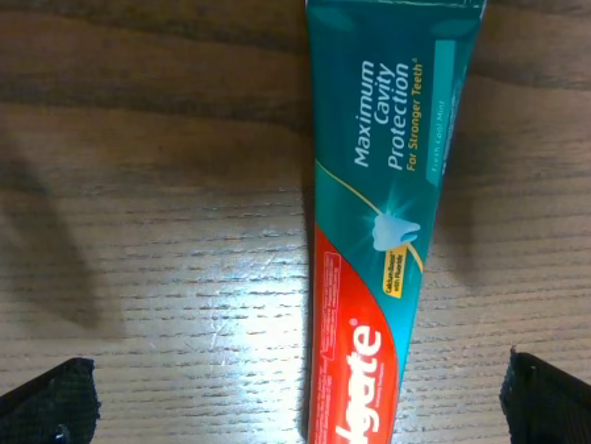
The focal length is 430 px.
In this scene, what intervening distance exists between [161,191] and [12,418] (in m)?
0.050

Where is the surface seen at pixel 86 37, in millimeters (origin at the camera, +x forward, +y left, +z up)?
(82, 41, 36)

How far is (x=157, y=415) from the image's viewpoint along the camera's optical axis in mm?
117

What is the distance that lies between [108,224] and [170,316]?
27mm

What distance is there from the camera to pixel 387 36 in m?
0.079

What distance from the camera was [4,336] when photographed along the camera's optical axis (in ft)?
0.339

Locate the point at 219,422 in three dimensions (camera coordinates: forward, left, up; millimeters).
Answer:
(120, 22, -57)

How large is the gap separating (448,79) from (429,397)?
0.296ft

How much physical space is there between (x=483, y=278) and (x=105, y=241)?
94 mm

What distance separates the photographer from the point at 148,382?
0.112 m

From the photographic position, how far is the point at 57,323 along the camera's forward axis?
103 mm

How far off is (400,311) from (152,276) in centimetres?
5.8

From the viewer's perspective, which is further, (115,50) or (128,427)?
(128,427)

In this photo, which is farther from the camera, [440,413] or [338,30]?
[440,413]

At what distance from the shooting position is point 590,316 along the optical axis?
120 mm

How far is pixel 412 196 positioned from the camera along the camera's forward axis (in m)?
0.085

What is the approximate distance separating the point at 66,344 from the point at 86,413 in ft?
0.065

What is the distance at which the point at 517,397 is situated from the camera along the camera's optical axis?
8.4 centimetres

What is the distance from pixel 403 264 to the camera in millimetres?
89

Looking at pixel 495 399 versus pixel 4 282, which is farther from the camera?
pixel 495 399

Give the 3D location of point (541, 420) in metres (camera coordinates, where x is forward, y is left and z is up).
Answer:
(0.076, -0.044, -0.036)
